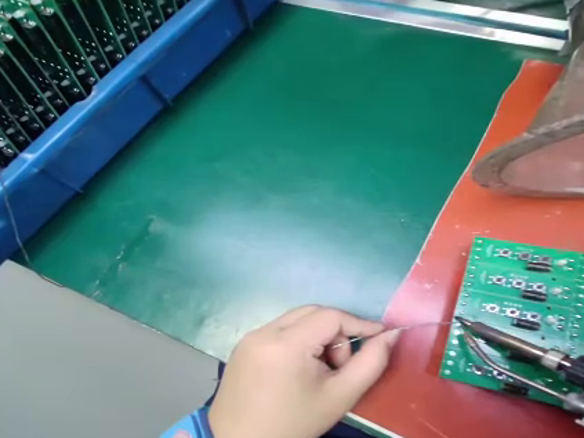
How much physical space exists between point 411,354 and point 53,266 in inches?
11.27

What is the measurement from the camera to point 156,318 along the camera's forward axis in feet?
0.997

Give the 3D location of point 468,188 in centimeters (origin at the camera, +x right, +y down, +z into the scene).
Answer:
(12.4, -2.7, 30.7)

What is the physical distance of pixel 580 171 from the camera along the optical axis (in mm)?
274

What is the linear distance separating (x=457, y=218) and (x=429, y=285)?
0.217ft

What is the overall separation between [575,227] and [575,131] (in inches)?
5.94

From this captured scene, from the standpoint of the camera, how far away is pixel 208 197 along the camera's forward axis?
34.3 centimetres

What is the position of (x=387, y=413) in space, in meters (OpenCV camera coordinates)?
(0.058, 0.158, 0.256)

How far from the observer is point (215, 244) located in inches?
12.72

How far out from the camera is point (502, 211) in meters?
0.300

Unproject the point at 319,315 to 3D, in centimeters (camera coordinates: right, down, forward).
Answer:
(1.4, 6.8, 22.2)

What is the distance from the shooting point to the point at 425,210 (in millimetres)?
310

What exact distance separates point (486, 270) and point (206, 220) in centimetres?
20.3

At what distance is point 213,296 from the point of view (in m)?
0.305

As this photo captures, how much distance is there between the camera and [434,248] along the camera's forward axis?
29.4 cm

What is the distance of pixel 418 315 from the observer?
276 mm

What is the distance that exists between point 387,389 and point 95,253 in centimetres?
25.3
